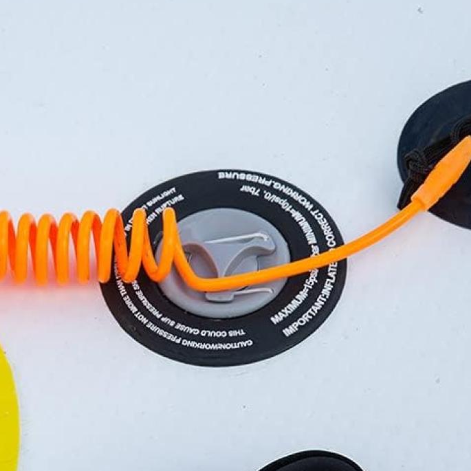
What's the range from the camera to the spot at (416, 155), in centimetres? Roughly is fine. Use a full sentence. The z-distance from the camera to the spot at (416, 155) is 98 centimetres.
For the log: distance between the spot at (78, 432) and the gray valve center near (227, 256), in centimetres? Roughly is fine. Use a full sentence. As the crow flies, the spot at (78, 432) to the gray valve center near (227, 256) is 11 centimetres.
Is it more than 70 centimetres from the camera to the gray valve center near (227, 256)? Yes
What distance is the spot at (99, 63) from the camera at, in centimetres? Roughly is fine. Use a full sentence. The spot at (99, 63) appears at a camera distance of 105 centimetres.
